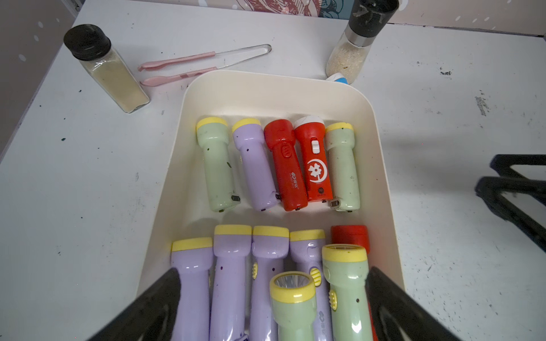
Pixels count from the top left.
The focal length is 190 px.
Suppose a camera move to centre the spice jar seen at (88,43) is too large. Which side of centre will the spice jar end up on, left or right?
[A] left
[B] right
B
If the camera pans right, does the spice jar leave the frame later or earlier than whatever is at the centre right now?
[A] later
[B] earlier
B
Suppose the image is a map with north at the top. Is the plain red flashlight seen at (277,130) north of the spice jar?
[A] yes
[B] no
B
If the picture were mirrored top-to-bottom, would the plain red flashlight then sit nearer the top edge than the spice jar?
[A] no
[B] yes
B
